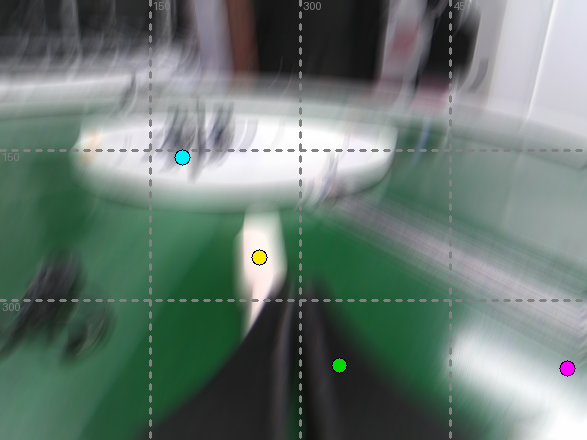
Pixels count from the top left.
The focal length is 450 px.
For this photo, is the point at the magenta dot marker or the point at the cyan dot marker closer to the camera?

the point at the magenta dot marker

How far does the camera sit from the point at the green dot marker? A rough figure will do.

~79 millimetres

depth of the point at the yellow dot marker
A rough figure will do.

~413 millimetres

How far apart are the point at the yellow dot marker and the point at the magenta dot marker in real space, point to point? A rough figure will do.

~273 millimetres

